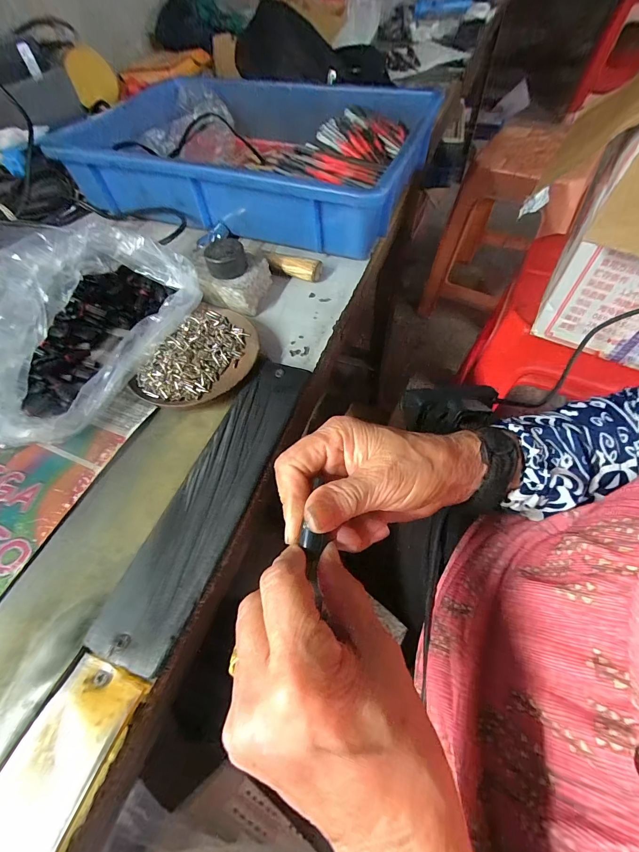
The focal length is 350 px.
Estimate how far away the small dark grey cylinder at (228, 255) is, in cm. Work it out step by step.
Endpoints: (204, 258), (247, 258)
Actual size ≈ 4.2 cm
Apparent size = 247 - 204 = 43 px
Depth = focal length · actual size / apparent size = 350 · 4.2 / 43 = 34.2 cm
